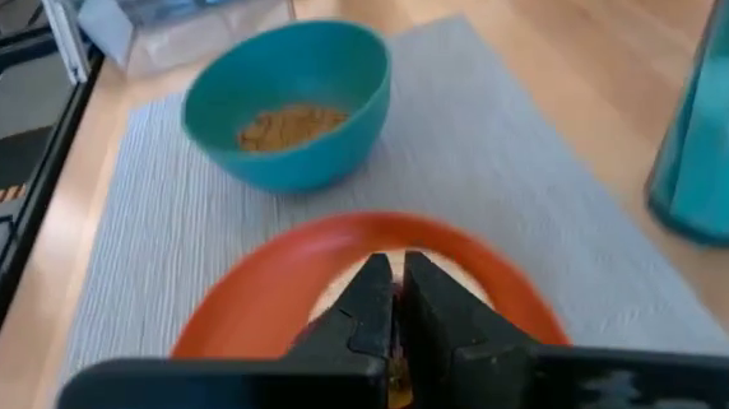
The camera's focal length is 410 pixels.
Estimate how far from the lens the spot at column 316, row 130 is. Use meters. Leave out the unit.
0.337
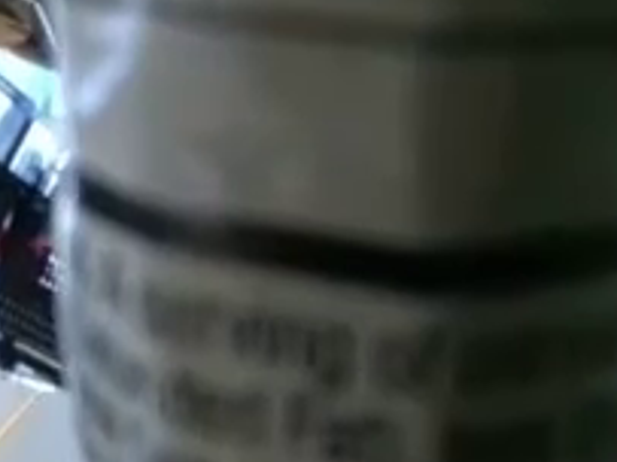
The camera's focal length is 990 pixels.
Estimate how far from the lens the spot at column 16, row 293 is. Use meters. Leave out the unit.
2.483
